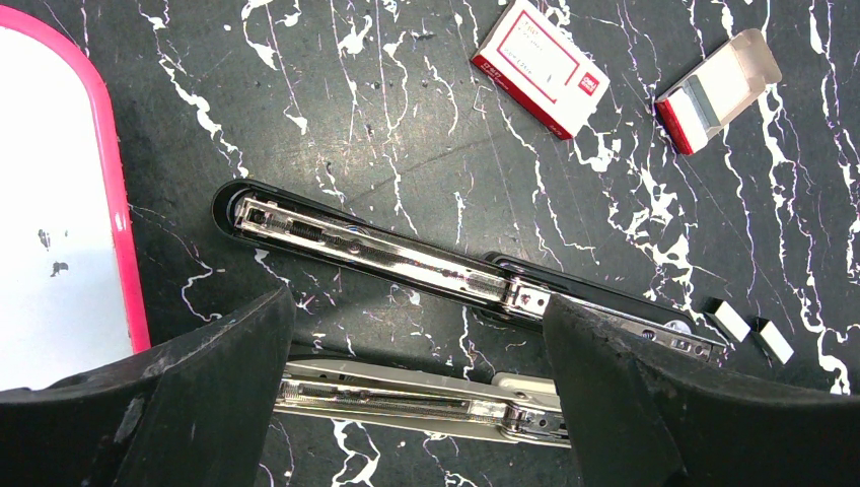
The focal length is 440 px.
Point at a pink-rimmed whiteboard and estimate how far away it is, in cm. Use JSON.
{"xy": [73, 317], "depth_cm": 14.1}
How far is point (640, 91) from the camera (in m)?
0.26
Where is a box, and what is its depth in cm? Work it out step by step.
Position in the image: (532, 61)
Edges: (495, 27), (592, 112)
Apparent size = √((592 - 495)² + (112 - 27)²) = 129 px
Actual size ≈ 6.9 cm
Depth = focal length × actual size / apparent size = 440 × 6.9 / 129 = 23.5 cm
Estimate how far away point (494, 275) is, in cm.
21.6
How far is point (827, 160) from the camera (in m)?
0.30
